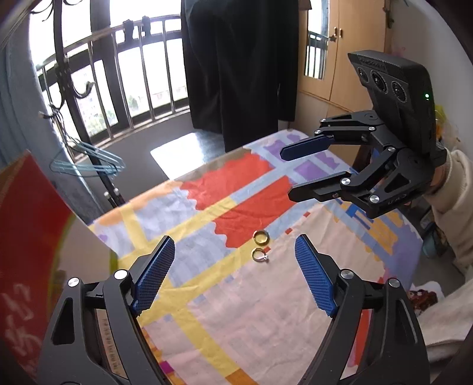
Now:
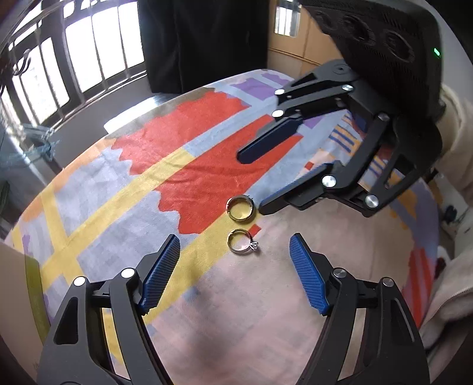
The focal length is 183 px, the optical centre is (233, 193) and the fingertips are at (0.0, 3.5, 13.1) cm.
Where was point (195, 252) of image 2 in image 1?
[234, 257]
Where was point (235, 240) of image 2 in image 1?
[256, 253]
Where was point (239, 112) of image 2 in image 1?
[267, 172]
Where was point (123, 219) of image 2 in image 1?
[192, 235]
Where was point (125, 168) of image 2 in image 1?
[192, 204]
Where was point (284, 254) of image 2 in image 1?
[282, 264]
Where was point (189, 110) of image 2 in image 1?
[233, 168]
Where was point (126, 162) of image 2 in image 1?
[192, 200]
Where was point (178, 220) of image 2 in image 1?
[225, 240]
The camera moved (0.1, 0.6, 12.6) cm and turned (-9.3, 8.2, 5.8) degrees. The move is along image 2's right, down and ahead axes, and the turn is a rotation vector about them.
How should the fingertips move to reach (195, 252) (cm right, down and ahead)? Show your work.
Match in image 1: (234, 257)
Lens distortion: too large to triangulate
Depth ≈ 13.4 cm
Right of the camera ≈ -2.9 cm
Down from the camera ≈ 4.5 cm
Offset = (right, down, depth) - fingertips = (-2.9, 4.5, 13.4) - (0.0, 3.5, 13.1) = (-2.9, 1.0, 0.3) cm
Between the fingers? maybe
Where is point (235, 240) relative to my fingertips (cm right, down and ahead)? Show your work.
Match in image 1: (256, 253)
Lens distortion: too large to triangulate
Depth ≈ 14.1 cm
Right of the camera = (x - centre x) · depth / focal length = (235 - 233) · 14.1 / 183 = 0.2 cm
Down from the camera = (y - centre y) · depth / focal length = (240 - 193) · 14.1 / 183 = 3.6 cm
Offset = (right, down, depth) - fingertips = (0.2, 3.6, 14.1) - (0.0, 3.5, 13.1) = (0.2, 0.1, 1.0) cm
Between the fingers? maybe
